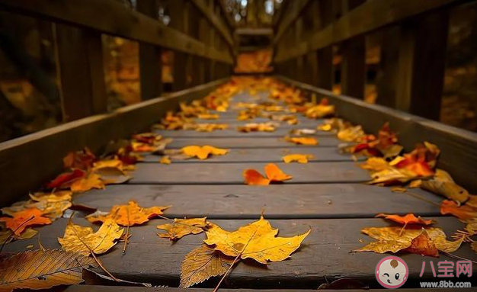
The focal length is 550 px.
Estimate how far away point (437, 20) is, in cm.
134.4
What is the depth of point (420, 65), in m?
1.383
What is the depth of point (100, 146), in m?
1.408
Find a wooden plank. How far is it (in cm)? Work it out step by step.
Location: (286, 273)
Edges: (4, 250), (472, 254)
Apparent span = √((472 - 4)² + (254 - 250)²) = 468 px
True span ≈ 67.5 cm
Depth = focal length · true span / apparent span = 550 · 67.5 / 468 = 79.3 cm
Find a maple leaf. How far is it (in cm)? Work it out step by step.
Location: (405, 239)
Edges: (354, 250), (462, 240)
Apparent span = √((462 - 354)² + (250 - 240)²) = 108 px
True span ≈ 16.5 cm
Depth = focal length · true span / apparent span = 550 · 16.5 / 108 = 84.0 cm
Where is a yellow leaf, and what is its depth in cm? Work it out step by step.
Location: (254, 242)
Edges: (205, 239), (299, 245)
Apparent span = √((299 - 205)² + (245 - 239)²) = 94 px
True span ≈ 14.3 cm
Depth = focal length · true span / apparent span = 550 · 14.3 / 94 = 83.7 cm
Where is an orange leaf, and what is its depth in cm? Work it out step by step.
Location: (128, 214)
Edges: (86, 217), (170, 206)
Apparent span = √((170 - 86)² + (217 - 206)²) = 85 px
True span ≈ 14.8 cm
Depth = focal length · true span / apparent span = 550 · 14.8 / 85 = 95.8 cm
